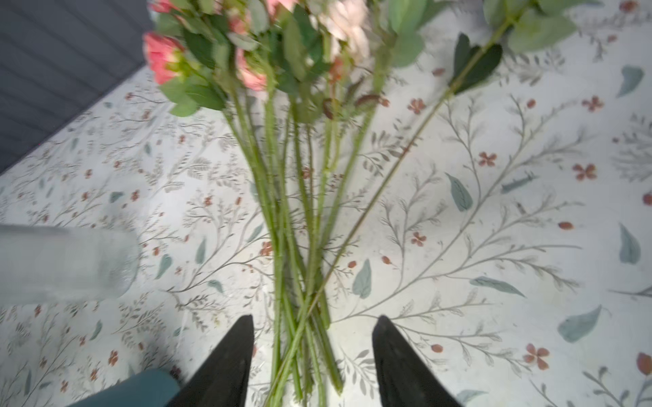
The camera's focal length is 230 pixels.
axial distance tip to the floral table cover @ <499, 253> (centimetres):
8
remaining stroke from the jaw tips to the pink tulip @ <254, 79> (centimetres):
26
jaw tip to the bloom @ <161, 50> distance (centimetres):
41
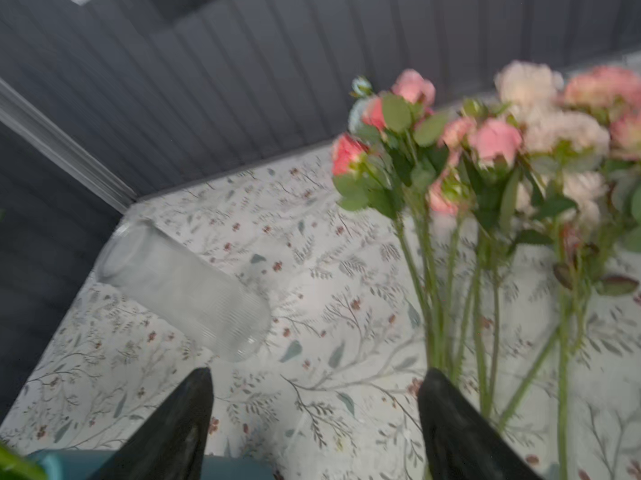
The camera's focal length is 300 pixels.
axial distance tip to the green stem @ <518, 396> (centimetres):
10
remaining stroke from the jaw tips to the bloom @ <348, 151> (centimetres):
41
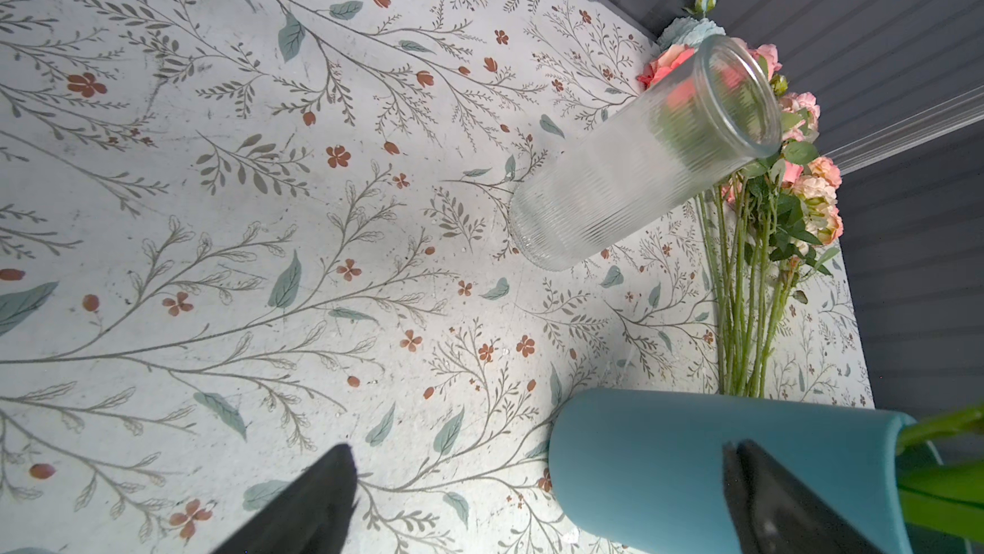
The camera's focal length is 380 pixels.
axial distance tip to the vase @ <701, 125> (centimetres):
14
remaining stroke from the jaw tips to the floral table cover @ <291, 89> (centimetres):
23
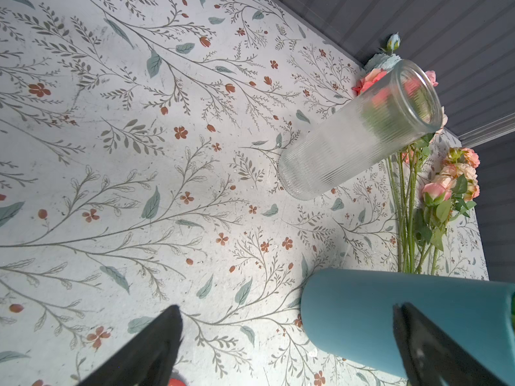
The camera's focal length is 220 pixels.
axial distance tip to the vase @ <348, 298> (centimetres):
10
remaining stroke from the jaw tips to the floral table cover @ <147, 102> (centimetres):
22
